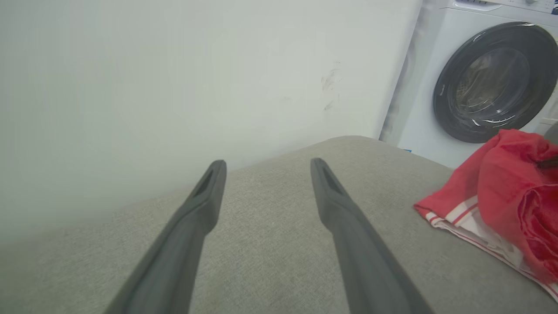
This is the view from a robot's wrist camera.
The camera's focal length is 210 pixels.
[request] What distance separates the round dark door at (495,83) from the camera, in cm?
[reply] About 79.0 centimeters.
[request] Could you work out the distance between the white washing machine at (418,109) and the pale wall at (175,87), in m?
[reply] 0.949 meters or so.
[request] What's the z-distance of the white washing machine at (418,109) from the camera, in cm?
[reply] The camera is 91.3 centimeters from the white washing machine at (418,109).
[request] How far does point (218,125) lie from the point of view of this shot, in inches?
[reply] The depth is 19.7 inches.
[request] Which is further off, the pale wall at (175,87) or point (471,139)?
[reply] Point (471,139) is further away.
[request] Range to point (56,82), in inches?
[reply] Its depth is about 11.8 inches.
